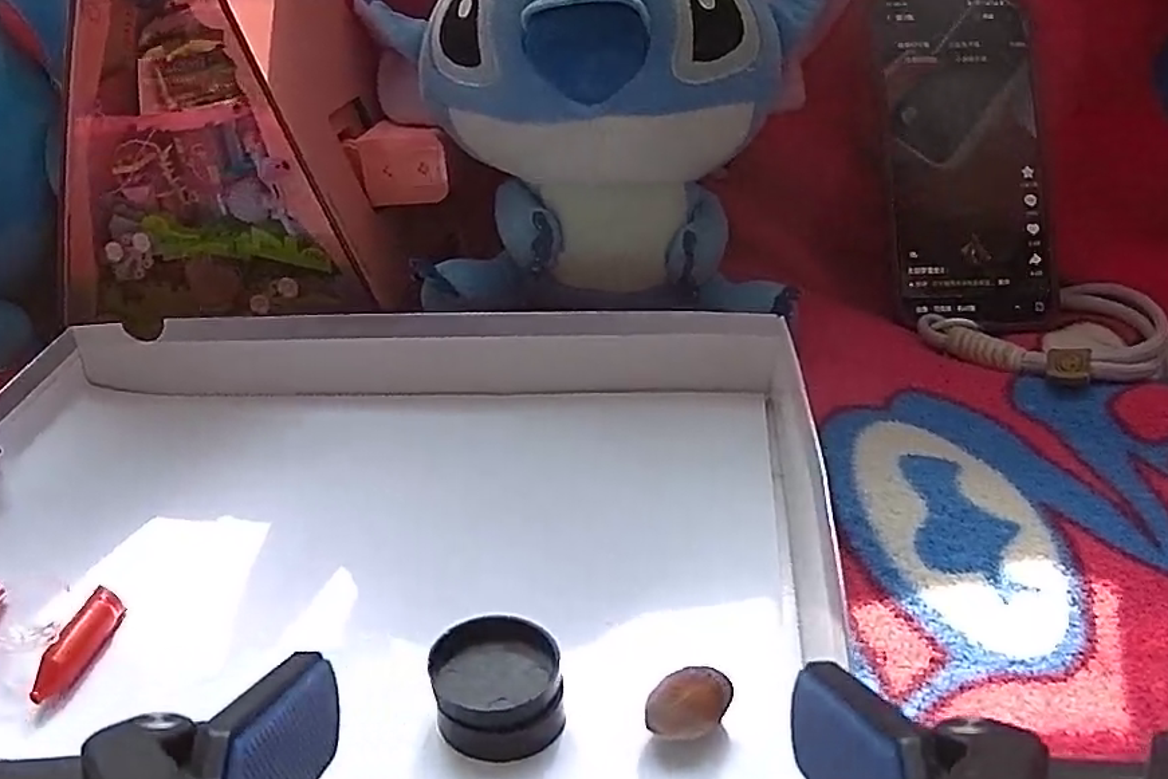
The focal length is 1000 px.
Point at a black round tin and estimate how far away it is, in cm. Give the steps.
Position in the image: (496, 687)
Endpoints: (433, 697), (562, 682)
Size in pixels = √((562 - 433)² + (697 - 682)²) = 130 px
Real size ≈ 3.3 cm
Distance from the camera = focal length × real size / size in pixels = 1000 × 3.3 / 130 = 25.4 cm
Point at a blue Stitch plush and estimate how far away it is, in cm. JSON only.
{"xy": [588, 114], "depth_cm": 36.4}
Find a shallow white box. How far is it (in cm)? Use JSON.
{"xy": [427, 362], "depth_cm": 38.4}
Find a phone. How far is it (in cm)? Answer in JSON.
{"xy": [970, 154], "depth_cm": 42.4}
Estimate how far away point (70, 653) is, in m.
0.26
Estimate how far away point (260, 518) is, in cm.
32.6
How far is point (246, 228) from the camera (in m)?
0.43
